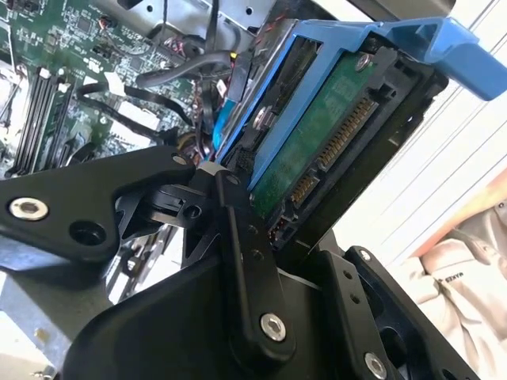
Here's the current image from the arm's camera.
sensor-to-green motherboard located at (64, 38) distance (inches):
12.5
